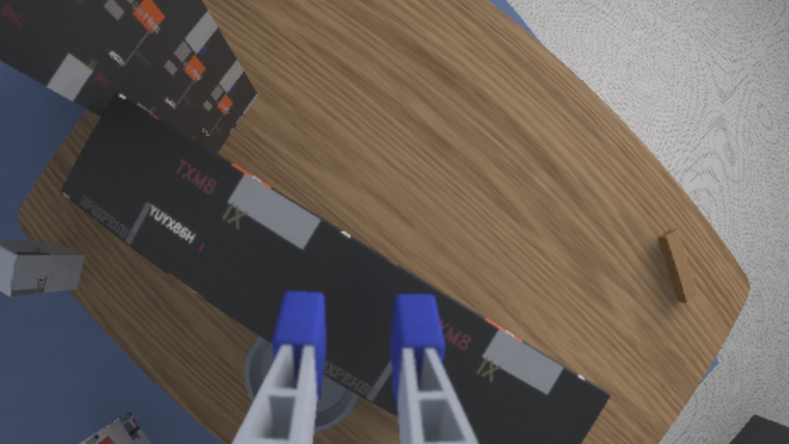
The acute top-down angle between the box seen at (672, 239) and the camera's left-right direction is 65°.
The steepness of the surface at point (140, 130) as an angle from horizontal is 0°.
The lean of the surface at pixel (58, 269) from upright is 0°.
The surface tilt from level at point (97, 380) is 0°.
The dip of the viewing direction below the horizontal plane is 83°.
